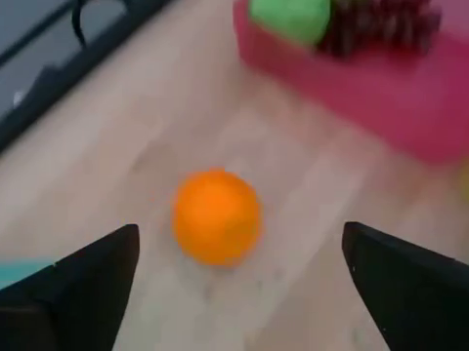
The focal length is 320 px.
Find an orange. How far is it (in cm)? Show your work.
Location: (216, 211)
Edges: (216, 170), (216, 264)
Size in pixels = 264 − 170 = 94 px
Real size ≈ 7.3 cm
Distance from the camera = focal length × real size ÷ size in pixels = 320 × 7.3 ÷ 94 = 24.9 cm
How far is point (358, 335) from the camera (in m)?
0.254
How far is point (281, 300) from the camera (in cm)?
26.6
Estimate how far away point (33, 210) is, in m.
0.301
